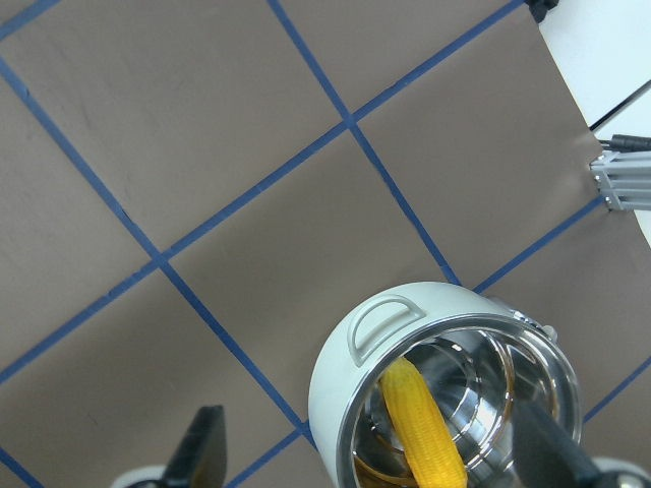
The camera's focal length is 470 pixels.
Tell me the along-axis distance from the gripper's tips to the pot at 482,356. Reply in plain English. Ignoring sideways offset, the pot at 482,356 is ahead of the fingertips along the gripper's pointing direction by 332 mm.
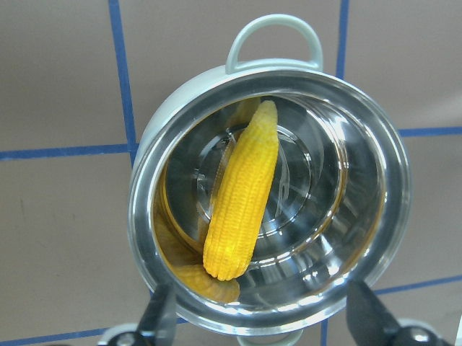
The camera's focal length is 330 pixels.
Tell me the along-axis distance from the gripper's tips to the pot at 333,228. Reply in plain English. Ignoring sideways offset, the pot at 333,228 is ahead of the fingertips along the gripper's pointing direction by 181 mm.
